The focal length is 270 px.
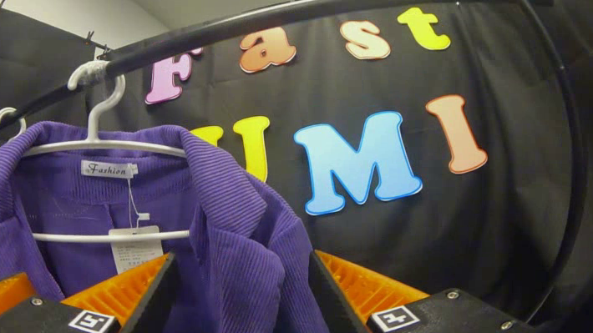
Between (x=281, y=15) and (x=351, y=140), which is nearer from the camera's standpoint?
(x=281, y=15)

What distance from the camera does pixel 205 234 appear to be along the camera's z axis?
0.741 feet

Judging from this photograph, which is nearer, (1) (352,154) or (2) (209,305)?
(2) (209,305)

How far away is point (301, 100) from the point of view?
882mm

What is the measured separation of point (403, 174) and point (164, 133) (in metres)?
0.708

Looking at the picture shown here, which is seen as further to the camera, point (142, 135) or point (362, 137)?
point (362, 137)

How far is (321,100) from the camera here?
0.872m

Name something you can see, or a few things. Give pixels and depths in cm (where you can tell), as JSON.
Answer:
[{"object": "rail", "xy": [291, 14], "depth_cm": 16.1}, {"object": "post", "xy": [579, 162]}]

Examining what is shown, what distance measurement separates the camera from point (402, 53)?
0.880 m

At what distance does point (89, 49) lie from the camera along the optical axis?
966 mm

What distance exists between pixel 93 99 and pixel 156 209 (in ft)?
3.631

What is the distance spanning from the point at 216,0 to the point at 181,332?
3.184 m

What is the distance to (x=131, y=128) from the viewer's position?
0.920 m

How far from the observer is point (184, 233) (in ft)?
0.738

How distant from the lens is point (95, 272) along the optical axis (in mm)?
181

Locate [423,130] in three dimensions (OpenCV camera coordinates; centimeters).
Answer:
(41.4, -11.5, 79.4)

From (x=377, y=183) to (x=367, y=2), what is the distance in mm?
677

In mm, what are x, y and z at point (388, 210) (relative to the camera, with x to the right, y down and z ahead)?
(274, 151, 751)
